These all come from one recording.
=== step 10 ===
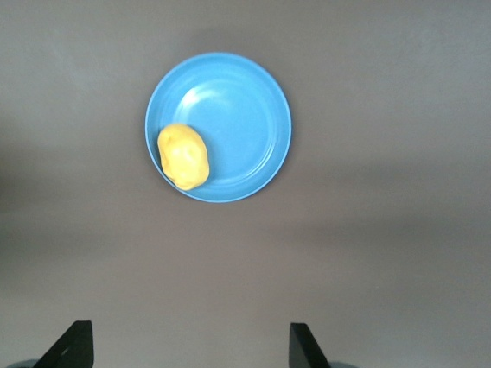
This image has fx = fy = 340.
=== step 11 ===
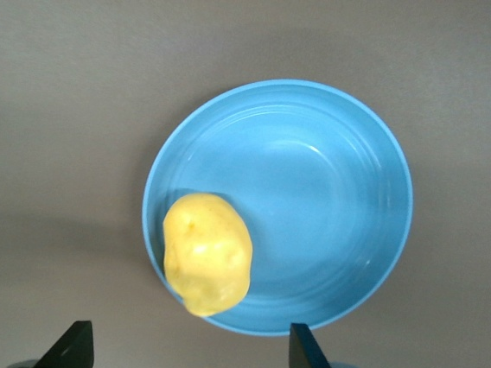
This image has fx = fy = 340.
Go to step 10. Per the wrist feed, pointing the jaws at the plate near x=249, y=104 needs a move up.
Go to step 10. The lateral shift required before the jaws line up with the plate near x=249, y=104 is 0.06 metres right.
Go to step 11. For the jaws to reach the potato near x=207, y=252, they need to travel 0.01 metres right, 0.02 metres up and 0.06 metres forward.
